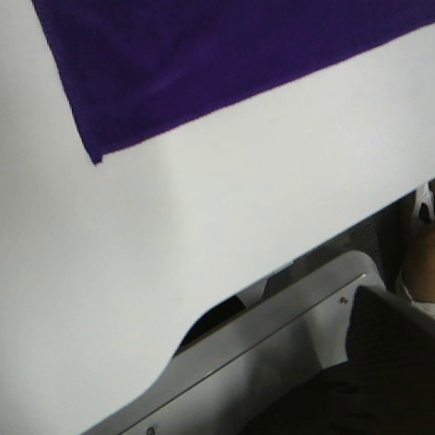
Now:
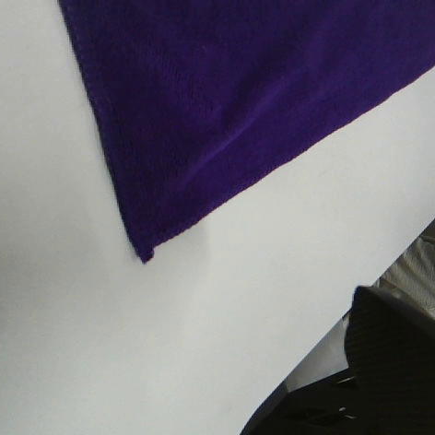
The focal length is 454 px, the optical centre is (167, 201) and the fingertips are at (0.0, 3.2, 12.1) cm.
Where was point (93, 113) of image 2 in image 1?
[52, 55]
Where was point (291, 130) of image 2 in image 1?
[233, 79]
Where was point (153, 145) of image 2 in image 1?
[99, 80]
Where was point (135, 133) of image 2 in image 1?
[84, 70]
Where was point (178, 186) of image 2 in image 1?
[122, 112]
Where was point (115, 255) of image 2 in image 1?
[73, 157]
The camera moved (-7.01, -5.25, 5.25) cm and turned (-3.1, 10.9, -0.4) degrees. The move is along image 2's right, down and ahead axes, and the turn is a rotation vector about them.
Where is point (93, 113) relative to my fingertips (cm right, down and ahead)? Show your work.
Match in image 1: (52, 55)
Lens distortion: small
With the camera's turn undone = (52, 55) rotated by (3.1, -10.9, 0.4) degrees = (-48, 15)
Disparity in x = -48 - 93 = -141 px
Pixels from centre = -48 - 167 = -215 px
Depth = (focal length · move right - pixels from centre · move ahead) / disparity = (454 · (-7.01) - (-215) · 5.25) / (-141) = (-3182.54 - (-1128.75)) / (-141) = -2053.79 / (-141) = 14.6 cm
Right of the camera = (x - centre x) · depth / focal length = (93 - 167) · 14.6 / 454 = -2.4 cm
Down from the camera = (y - centre y) · depth / focal length = (113 - 201) · 14.6 / 454 = -2.8 cm
From the fingertips = (right, down, depth) - fingertips = (-2.4, -2.8, 14.6) - (0.0, 3.2, 12.1) = (-2.4, -6.0, 2.5) cm
Is that point where the fingertips would close? no
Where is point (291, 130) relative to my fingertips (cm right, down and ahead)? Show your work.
Match in image 1: (233, 79)
Lens distortion: small
With the camera's turn undone = (233, 79) rotated by (3.1, -10.9, 0.4) degrees = (147, 54)
Disparity in x = 147 - 291 = -144 px
Pixels from centre = 147 - 167 = -20 px
Depth = (focal length · move right - pixels from centre · move ahead) / disparity = (454 · (-7.01) - (-20) · 5.25) / (-144) = (-3182.54 - (-105)) / (-144) = -3077.54 / (-144) = 21.4 cm
Right of the camera = (x - centre x) · depth / focal length = (291 - 167) · 21.4 / 454 = 5.8 cm
Down from the camera = (y - centre y) · depth / focal length = (130 - 201) · 21.4 / 454 = -3.3 cm
From the fingertips = (right, down, depth) - fingertips = (5.8, -3.3, 21.4) - (0.0, 3.2, 12.1) = (5.8, -6.5, 9.3) cm
Is that point where the fingertips would close? no
